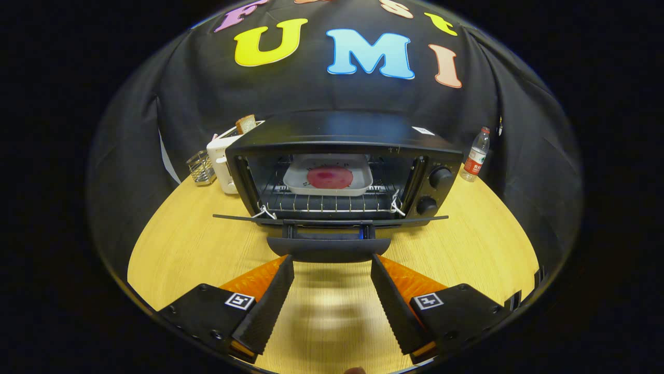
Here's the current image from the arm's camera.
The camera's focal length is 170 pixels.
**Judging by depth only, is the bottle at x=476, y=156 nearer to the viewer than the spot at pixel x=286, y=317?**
No

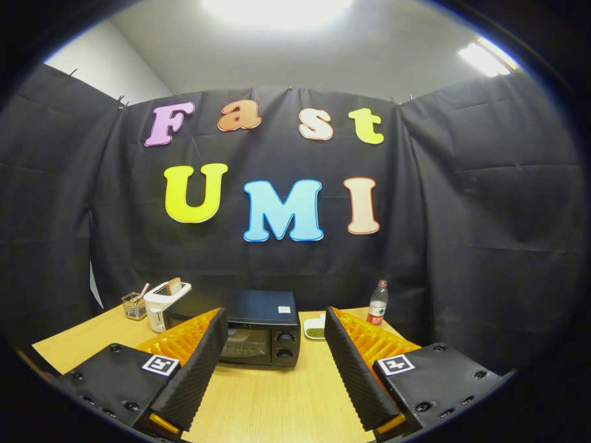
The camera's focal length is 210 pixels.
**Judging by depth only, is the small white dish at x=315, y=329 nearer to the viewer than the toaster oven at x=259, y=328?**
No

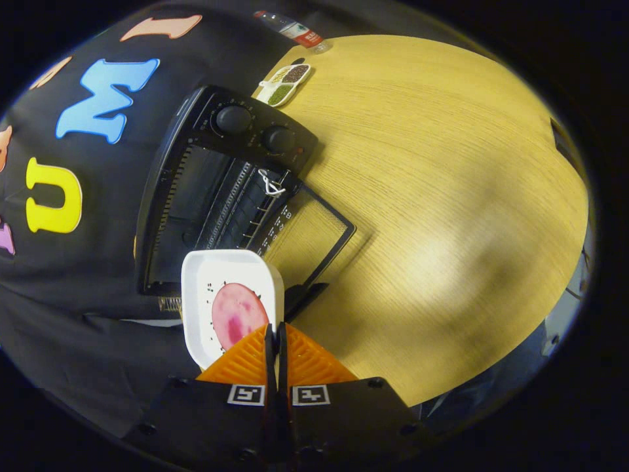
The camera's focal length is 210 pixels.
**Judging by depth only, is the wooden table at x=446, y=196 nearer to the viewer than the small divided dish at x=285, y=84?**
Yes

